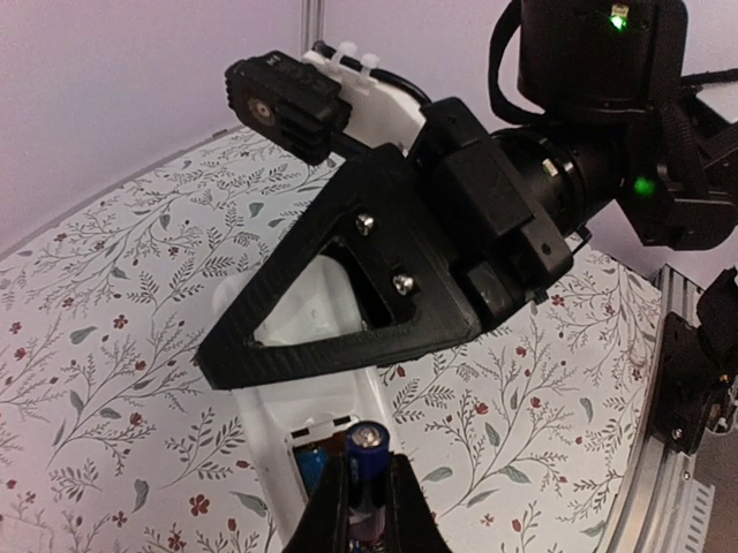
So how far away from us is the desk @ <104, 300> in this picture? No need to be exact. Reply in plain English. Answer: The depth is 36 cm.
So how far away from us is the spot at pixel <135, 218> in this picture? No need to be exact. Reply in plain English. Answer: The depth is 45 cm.
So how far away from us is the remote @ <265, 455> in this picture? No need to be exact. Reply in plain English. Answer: The depth is 11 cm.
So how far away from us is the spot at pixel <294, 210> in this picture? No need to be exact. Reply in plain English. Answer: The depth is 48 cm.
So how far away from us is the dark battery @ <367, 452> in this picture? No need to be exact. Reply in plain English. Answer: The depth is 8 cm.
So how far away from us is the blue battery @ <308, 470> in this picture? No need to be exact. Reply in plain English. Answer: The depth is 11 cm.
